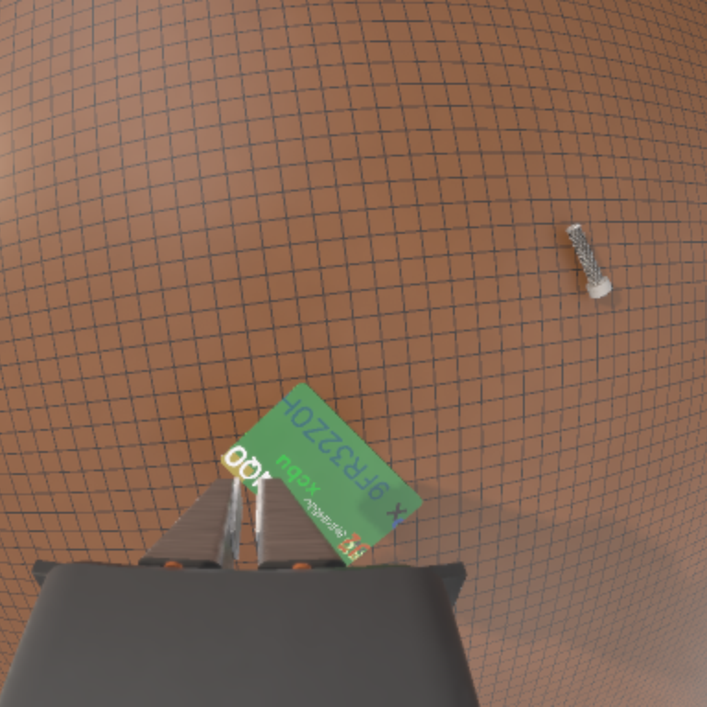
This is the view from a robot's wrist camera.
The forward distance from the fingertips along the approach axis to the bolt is 58 millimetres.
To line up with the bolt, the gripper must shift right.
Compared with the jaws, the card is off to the right.
